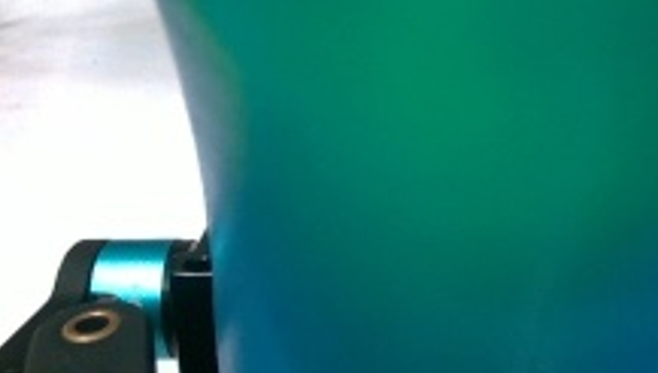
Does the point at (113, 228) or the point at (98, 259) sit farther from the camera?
point at (113, 228)
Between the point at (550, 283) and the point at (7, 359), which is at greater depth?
point at (7, 359)
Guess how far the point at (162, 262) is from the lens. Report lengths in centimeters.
8.7
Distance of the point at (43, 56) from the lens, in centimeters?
29.1
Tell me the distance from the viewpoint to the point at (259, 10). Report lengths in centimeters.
4.8
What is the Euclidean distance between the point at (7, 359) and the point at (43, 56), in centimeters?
24.4
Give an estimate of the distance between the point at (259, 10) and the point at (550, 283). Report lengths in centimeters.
3.2
